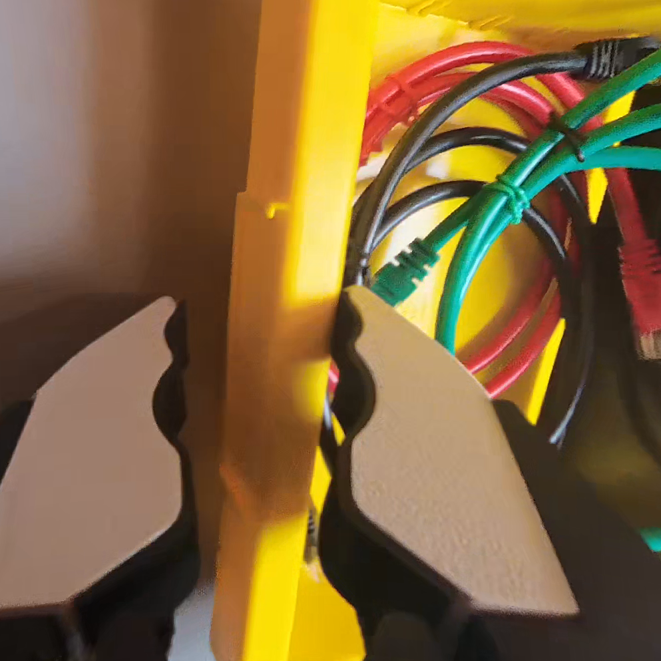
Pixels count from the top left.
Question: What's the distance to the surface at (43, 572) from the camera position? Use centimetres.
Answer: The surface at (43, 572) sits about 6.1 cm away.

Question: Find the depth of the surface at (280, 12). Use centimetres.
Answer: Close to 10.7 cm.

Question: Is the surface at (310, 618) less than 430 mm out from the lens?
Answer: yes

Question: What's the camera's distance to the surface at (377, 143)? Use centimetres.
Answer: That's 15.2 cm.

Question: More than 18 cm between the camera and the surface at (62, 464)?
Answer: no

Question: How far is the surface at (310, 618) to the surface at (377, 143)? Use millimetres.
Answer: Around 152 mm.

